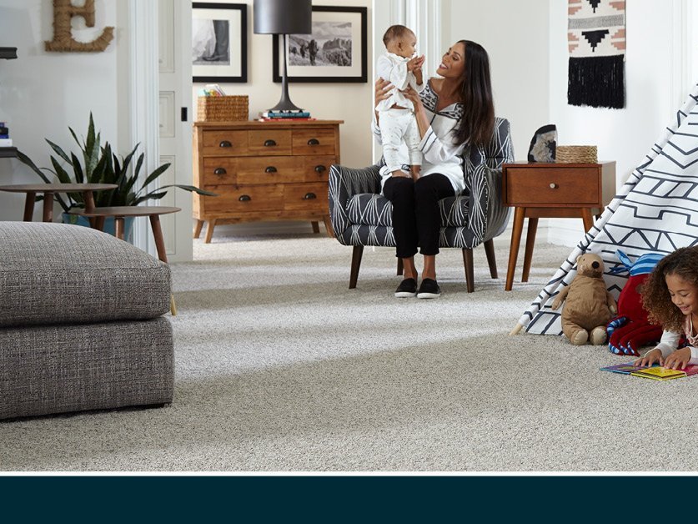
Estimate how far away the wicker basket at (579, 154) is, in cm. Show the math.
Opposite edges: (555, 154), (597, 154)
Actual size ≈ 19.4 cm
Size in the image = 597 − 555 = 42 px
Focal length ≈ 1130 px
Distance from the camera = focal length × actual size / size in the image = 1130 × 19.4 / 42 = 522.0 cm
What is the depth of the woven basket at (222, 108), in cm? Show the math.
Opposite edges: (196, 109), (248, 108)
Actual size ≈ 33.5 cm
Size in the image = √((248 − 196)² + (109 − 108)²) = 52 px
Distance from the camera = focal length × actual size / size in the image = 1130 × 33.5 / 52 = 728.0 cm
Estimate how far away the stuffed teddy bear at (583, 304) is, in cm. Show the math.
Opposite edges: (583, 253), (583, 345)
Actual size ≈ 30.4 cm
Size in the image = 345 − 253 = 92 px
Distance from the camera = focal length × actual size / size in the image = 1130 × 30.4 / 92 = 373.4 cm
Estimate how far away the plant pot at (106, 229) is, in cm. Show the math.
Opposite edges: (62, 221), (132, 228)
Actual size ≈ 31.2 cm
Size in the image = √((132 − 62)² + (228 − 221)²) = 70 px
Distance from the camera = focal length × actual size / size in the image = 1130 × 31.2 / 70 = 503.7 cm
